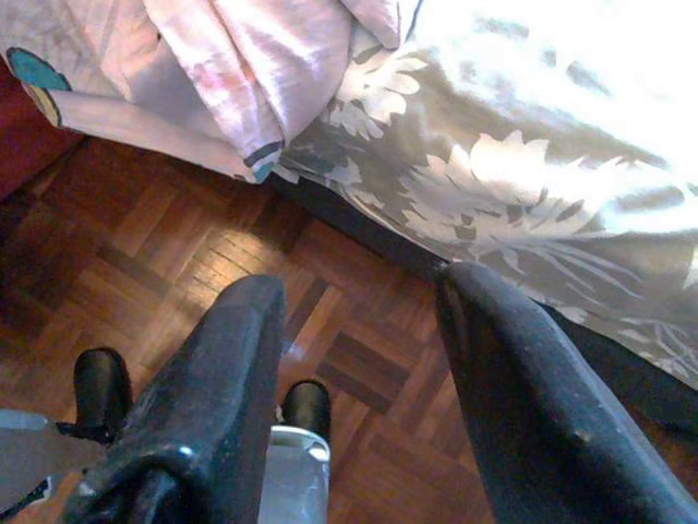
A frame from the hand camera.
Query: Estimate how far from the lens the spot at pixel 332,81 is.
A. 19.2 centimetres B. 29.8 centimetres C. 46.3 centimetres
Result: B
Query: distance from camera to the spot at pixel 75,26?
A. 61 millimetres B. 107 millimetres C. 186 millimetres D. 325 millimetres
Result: D
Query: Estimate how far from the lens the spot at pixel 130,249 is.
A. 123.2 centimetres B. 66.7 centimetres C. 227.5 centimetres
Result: B
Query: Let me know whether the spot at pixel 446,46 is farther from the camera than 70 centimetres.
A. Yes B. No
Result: B
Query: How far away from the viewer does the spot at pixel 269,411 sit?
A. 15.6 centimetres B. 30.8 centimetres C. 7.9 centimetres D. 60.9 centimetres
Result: C
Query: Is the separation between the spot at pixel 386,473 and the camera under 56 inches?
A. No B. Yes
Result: B
